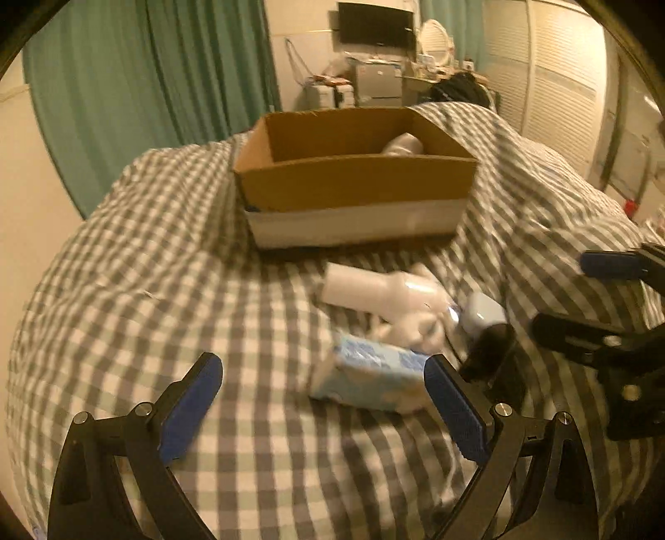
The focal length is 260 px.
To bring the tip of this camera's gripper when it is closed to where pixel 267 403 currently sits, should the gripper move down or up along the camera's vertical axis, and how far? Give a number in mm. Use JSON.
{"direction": "down", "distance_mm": 39}

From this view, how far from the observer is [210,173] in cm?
30.3

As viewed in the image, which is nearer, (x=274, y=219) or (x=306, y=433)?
(x=306, y=433)

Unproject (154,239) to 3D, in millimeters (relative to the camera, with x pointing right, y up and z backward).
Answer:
(-166, 39, -197)

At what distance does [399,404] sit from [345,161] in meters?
0.172

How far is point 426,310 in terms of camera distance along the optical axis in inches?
7.36

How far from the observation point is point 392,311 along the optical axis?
0.191 metres

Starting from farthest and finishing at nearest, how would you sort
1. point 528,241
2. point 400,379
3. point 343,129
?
point 343,129
point 528,241
point 400,379

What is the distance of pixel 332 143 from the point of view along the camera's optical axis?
12.93 inches

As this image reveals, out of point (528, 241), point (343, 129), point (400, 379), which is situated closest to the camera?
point (400, 379)

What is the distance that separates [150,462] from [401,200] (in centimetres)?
22.8

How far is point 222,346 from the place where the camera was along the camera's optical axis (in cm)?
15.1

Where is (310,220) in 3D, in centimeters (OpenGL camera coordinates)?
(-1.8, 5.3, -22.0)

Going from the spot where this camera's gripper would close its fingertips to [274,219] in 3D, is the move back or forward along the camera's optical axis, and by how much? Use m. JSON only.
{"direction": "forward", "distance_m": 0.088}

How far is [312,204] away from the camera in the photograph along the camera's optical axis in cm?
20.7

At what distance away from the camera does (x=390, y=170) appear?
18.5cm

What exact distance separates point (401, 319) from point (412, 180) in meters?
0.112

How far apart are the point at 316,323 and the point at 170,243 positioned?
0.157 meters

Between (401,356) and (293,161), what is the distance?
0.511 ft

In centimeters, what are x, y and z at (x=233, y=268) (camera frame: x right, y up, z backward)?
(-9.0, 1.2, -22.4)

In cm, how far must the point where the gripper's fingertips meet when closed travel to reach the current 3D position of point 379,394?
4.0

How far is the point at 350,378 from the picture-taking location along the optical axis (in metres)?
0.126

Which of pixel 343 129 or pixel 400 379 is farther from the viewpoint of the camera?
pixel 343 129

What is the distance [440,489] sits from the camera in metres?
0.112

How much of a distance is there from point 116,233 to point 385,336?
259mm

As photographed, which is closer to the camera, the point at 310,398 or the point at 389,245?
the point at 310,398

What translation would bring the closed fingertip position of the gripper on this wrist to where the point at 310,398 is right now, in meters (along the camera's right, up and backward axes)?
(-0.013, -0.041, -0.024)
